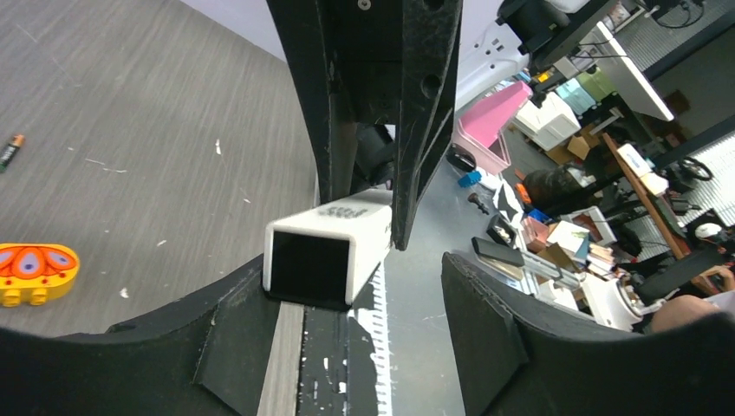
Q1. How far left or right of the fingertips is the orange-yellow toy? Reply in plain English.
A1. Probably 0.263 m to the left.

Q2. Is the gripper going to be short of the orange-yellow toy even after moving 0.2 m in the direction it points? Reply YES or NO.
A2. NO

